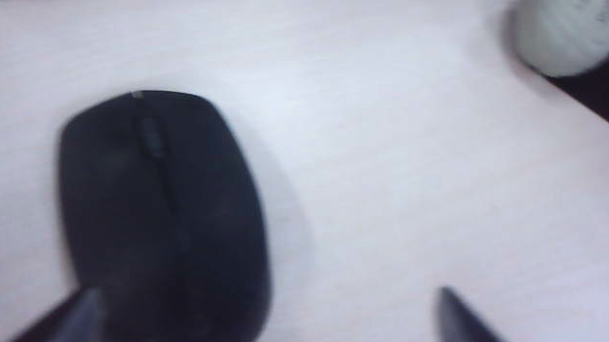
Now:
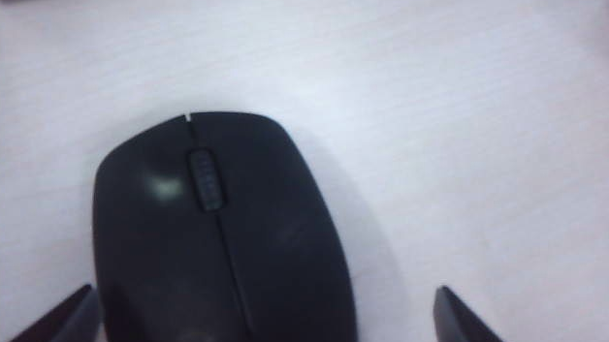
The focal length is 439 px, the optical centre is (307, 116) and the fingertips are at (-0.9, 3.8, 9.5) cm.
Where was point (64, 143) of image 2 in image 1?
[42, 110]
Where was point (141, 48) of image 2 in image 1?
[106, 38]
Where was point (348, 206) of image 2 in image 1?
[267, 169]
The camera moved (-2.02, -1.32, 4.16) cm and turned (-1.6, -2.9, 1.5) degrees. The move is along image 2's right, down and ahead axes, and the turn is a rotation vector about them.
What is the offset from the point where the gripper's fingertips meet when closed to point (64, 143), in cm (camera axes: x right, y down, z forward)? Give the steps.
Match in image 1: (42, 110)
Lens distortion: small
Corrected for the turn = (42, 110) rotated by (1.6, 2.9, -1.5) degrees = (71, 105)
Disparity in y = 105 - 143 = -38 px
Pixels from centre = 105 - 116 = -11 px
Depth = (focal length * move down - pixels from centre * move ahead) / disparity = (439 * (-1.32) - (-11) * 4.16) / (-38) = (-579.48 - (-45.76)) / (-38) = -533.72 / (-38) = 14.0 cm
Right of the camera = (x - centre x) * depth / focal length = (64 - 307) * 14.0 / 439 = -7.7 cm
Down from the camera = (y - centre y) * depth / focal length = (143 - 116) * 14.0 / 439 = 0.9 cm
From the fingertips = (right, down, depth) - fingertips = (-7.7, 0.9, 14.0) - (-0.9, 3.8, 9.5) = (-6.8, -2.9, 4.5) cm
Between the fingers? no
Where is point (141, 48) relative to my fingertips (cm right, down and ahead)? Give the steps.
Match in image 1: (106, 38)
Lens distortion: small
Corrected for the turn = (106, 38) rotated by (1.6, 2.9, -1.5) degrees = (129, 32)
Disparity in y = 32 - 48 = -16 px
Pixels from centre = 32 - 116 = -84 px
Depth = (focal length * move down - pixels from centre * move ahead) / disparity = (439 * (-1.32) - (-84) * 4.16) / (-16) = (-579.48 - (-349.44)) / (-16) = -230.04 / (-16) = 14.4 cm
Right of the camera = (x - centre x) * depth / focal length = (141 - 307) * 14.4 / 439 = -5.4 cm
Down from the camera = (y - centre y) * depth / focal length = (48 - 116) * 14.4 / 439 = -2.2 cm
From the fingertips = (right, down, depth) - fingertips = (-5.4, -2.2, 14.4) - (-0.9, 3.8, 9.5) = (-4.5, -6.0, 4.9) cm
Between the fingers? no
